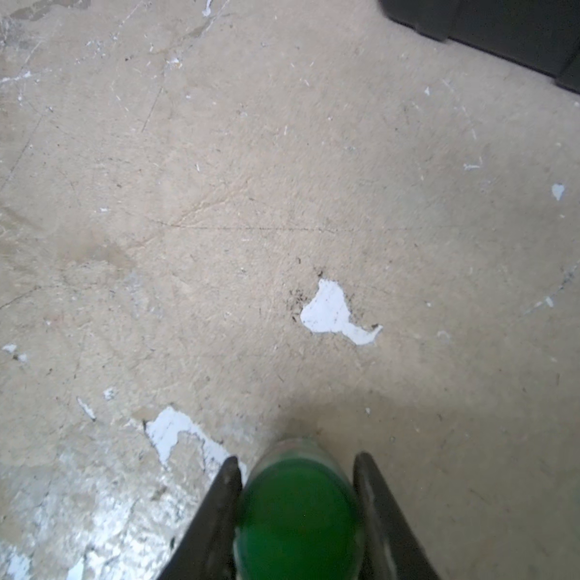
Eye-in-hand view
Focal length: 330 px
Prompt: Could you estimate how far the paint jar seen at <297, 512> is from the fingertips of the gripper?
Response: 18 mm

